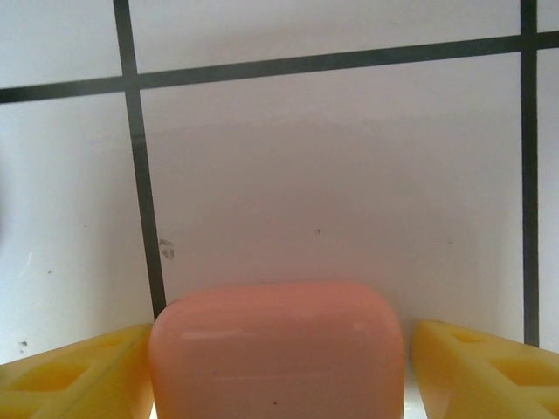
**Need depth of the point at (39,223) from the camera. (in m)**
It's roughly 0.093 meters from the lens.

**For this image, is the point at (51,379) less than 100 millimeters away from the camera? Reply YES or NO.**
YES

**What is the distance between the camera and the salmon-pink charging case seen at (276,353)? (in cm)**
7.2 centimeters, roughly.

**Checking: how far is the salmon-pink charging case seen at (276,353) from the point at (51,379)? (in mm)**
Around 47 millimeters, point to point.

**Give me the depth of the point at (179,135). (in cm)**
It's 8.9 centimeters away.

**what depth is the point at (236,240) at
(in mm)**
Roughly 92 millimeters.

